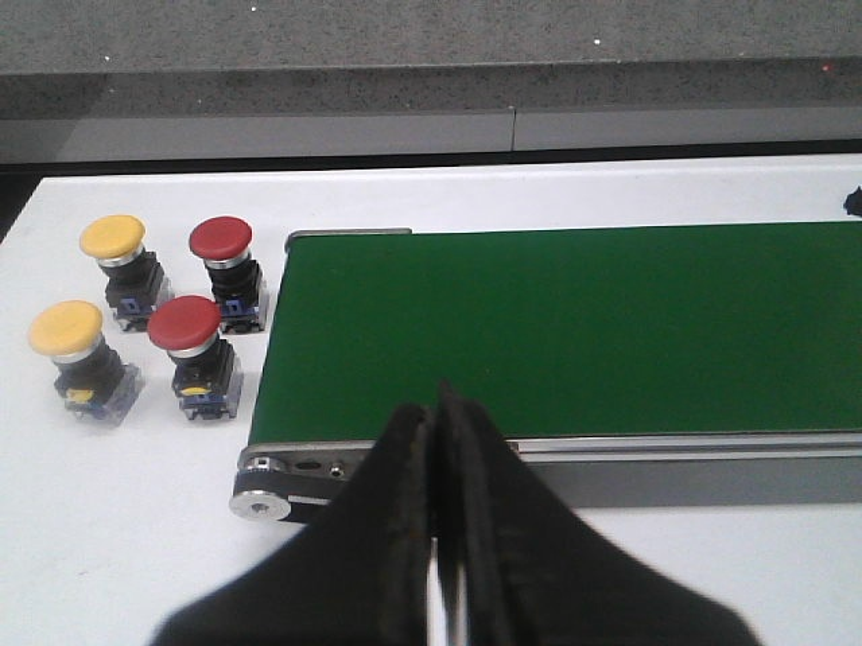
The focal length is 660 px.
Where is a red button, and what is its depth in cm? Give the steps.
Position in the image: (220, 238)
Endpoints: (190, 246), (251, 231)
Span in the image = √((251 − 190)² + (246 − 231)²) = 63 px
Actual span ≈ 3.8 cm
Depth = focal length × actual span / span in the image = 660 × 3.8 / 63 = 39.8 cm
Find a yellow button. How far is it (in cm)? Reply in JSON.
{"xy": [68, 329], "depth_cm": 36.1}
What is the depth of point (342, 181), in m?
0.57
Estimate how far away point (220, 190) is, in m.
0.56
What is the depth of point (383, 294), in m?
0.38
